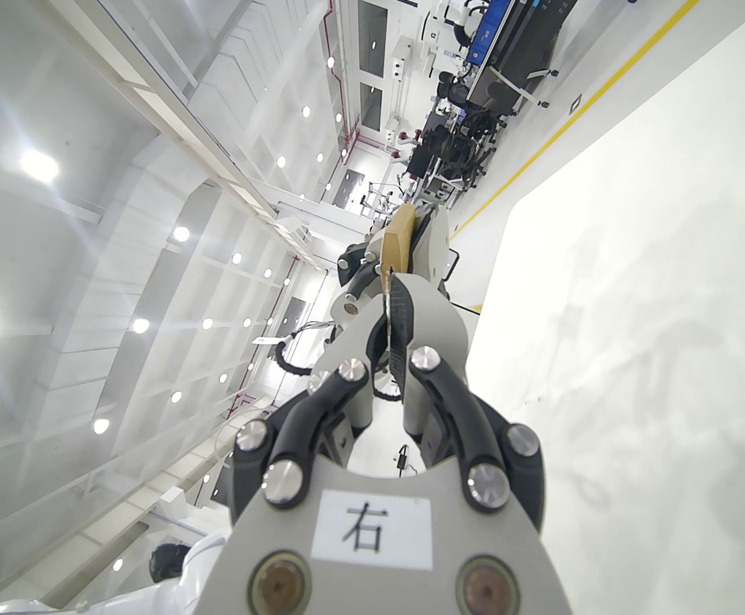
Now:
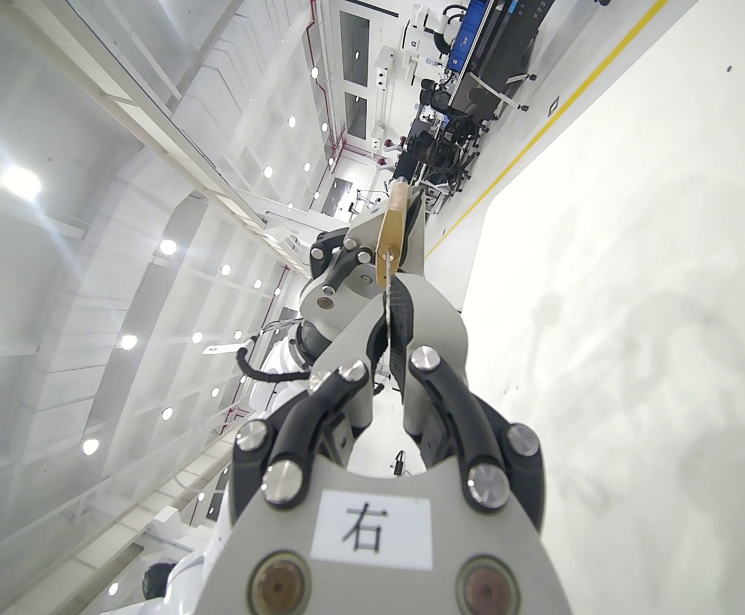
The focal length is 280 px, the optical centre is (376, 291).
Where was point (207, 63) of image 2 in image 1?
[224, 50]
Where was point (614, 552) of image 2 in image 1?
[620, 552]
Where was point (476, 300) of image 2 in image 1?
[496, 301]
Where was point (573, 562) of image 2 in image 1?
[580, 559]
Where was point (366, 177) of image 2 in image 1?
[379, 170]
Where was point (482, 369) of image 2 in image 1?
[497, 372]
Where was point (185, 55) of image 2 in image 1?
[203, 41]
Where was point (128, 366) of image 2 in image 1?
[139, 349]
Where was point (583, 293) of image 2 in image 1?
[602, 307]
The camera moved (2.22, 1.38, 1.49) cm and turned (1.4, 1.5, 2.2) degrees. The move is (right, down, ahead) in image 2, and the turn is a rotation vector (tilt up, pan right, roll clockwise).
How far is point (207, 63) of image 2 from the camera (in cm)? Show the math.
In image 1: (224, 50)
Lens distortion: too large to triangulate
Depth by eye ≈ 383.4 cm
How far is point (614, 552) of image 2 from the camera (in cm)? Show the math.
In image 1: (620, 552)
Lens distortion: too large to triangulate
Depth by eye ≈ 18.2 cm
